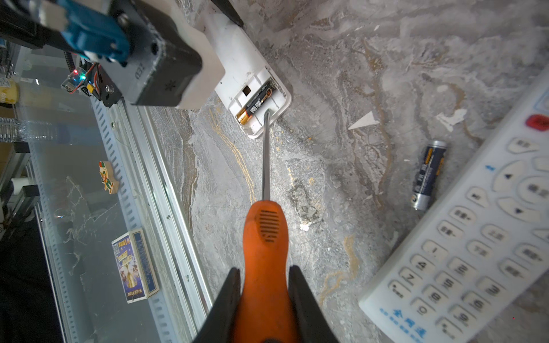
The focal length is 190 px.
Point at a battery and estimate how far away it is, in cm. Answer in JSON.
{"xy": [433, 157], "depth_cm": 11.9}
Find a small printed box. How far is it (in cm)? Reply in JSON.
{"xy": [136, 270], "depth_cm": 26.7}
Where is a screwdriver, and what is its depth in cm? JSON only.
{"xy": [266, 322], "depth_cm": 6.5}
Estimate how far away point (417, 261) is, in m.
0.11
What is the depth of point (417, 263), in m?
0.11
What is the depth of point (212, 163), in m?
0.22
